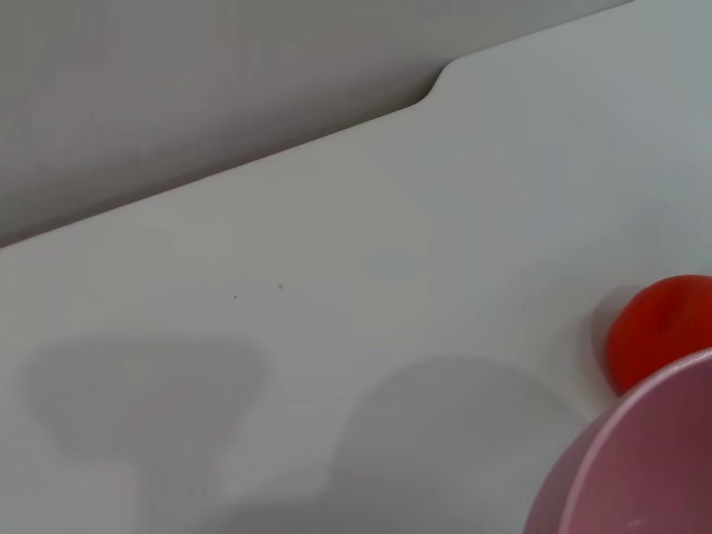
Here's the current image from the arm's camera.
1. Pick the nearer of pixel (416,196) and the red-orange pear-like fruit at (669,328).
Looks like the red-orange pear-like fruit at (669,328).
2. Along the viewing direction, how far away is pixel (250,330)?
The camera is 33.2 centimeters from pixel (250,330).
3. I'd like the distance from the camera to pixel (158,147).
Looks like 37.8 centimeters.
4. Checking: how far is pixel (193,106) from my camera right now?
Approximately 36.7 centimeters.
